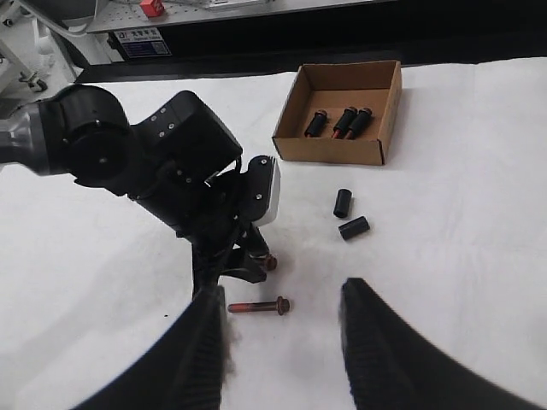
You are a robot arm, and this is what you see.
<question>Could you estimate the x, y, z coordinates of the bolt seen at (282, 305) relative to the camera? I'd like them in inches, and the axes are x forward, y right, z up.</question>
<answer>(18.3, 0.2, -5.1)</answer>
